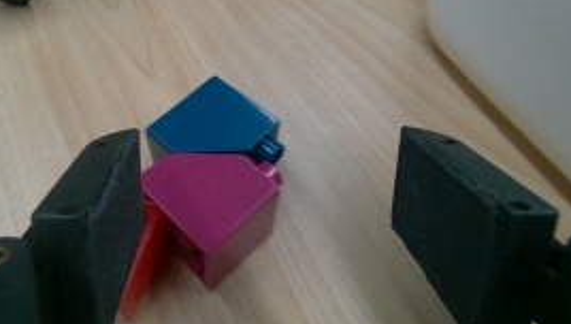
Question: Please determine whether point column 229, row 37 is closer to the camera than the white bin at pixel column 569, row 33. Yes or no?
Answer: no

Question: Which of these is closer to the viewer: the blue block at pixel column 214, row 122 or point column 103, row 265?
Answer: Point column 103, row 265 is in front.

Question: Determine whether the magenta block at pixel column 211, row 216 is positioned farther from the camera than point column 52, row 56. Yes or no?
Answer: no

